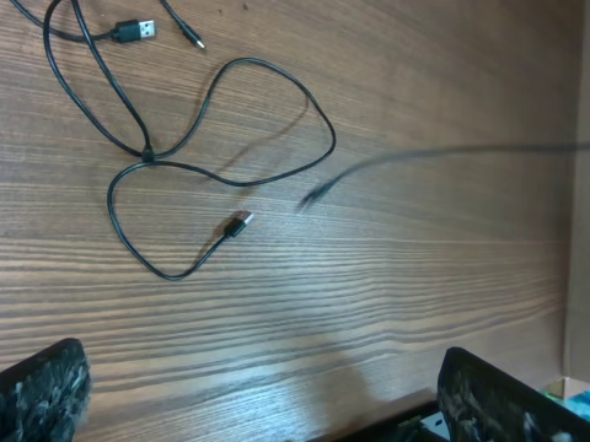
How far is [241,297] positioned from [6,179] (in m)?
0.212

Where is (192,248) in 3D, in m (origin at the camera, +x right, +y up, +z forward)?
(-0.089, -0.024, 0.342)

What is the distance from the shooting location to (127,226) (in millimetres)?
307

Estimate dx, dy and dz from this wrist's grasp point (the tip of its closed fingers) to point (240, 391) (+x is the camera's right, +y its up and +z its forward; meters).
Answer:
(-0.045, -0.129, 0.282)

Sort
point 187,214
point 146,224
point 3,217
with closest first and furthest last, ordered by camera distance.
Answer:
point 3,217
point 146,224
point 187,214

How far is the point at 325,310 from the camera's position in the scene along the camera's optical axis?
1.442 ft

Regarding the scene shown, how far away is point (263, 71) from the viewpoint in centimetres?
37.9

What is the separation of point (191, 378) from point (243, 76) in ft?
0.910

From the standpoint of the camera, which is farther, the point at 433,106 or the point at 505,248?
the point at 505,248

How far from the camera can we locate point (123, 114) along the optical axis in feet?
0.990

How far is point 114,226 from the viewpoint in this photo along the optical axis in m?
0.300

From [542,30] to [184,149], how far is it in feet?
2.359

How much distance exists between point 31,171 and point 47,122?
0.037m

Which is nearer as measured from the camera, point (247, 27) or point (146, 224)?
point (146, 224)

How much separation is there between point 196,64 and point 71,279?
202 millimetres

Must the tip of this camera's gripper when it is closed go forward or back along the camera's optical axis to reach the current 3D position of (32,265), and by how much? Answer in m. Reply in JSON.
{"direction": "forward", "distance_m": 0.173}

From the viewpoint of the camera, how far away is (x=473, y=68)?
60.1 centimetres

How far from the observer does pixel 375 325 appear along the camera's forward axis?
0.492m

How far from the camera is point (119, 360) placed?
1.007 ft

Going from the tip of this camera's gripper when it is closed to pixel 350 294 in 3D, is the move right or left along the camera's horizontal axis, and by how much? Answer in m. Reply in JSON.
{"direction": "right", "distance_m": 0.071}

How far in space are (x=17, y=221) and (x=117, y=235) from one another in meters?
0.068

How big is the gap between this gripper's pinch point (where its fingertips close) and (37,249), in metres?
0.247

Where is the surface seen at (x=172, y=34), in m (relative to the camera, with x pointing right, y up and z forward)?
(-0.102, 0.155, 0.324)

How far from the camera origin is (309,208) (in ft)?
1.378

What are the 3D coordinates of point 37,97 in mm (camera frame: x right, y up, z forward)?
(-180, 87, 266)

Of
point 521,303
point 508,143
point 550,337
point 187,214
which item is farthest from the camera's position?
point 550,337

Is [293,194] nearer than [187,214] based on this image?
No
